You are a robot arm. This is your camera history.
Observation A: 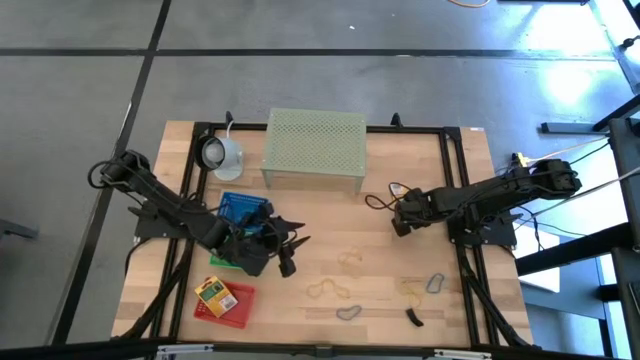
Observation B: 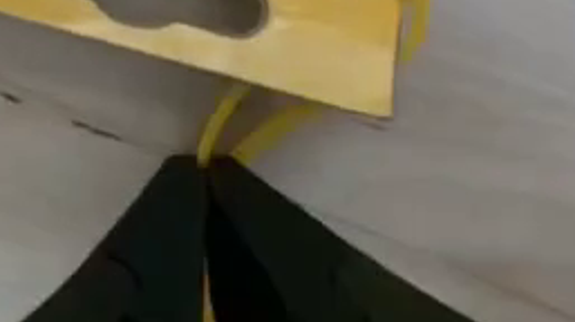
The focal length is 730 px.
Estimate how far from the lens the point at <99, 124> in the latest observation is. roughly 100 mm
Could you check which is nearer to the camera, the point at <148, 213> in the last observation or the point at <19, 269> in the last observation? the point at <148, 213> in the last observation
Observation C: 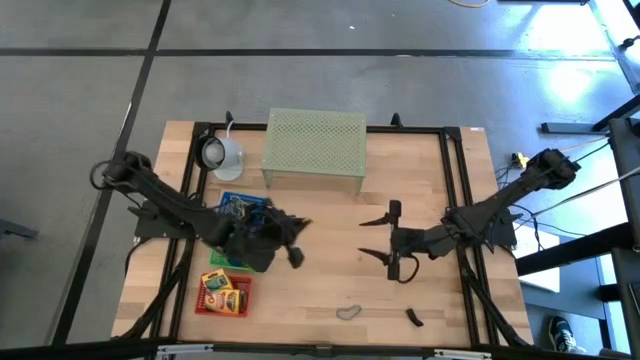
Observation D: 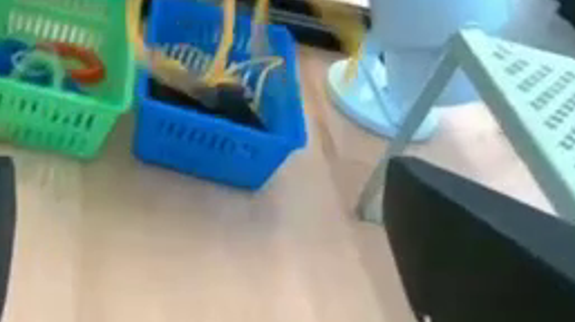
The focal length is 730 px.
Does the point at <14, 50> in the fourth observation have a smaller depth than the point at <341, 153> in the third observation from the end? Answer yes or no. no
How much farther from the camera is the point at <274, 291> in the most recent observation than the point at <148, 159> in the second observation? 345 mm
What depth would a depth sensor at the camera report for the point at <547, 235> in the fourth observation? roughly 86 mm
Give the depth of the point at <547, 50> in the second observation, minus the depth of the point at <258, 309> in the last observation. -319 mm
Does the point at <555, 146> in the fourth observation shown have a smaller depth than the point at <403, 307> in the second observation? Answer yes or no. no
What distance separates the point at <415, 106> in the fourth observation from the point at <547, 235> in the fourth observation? roughly 407 mm
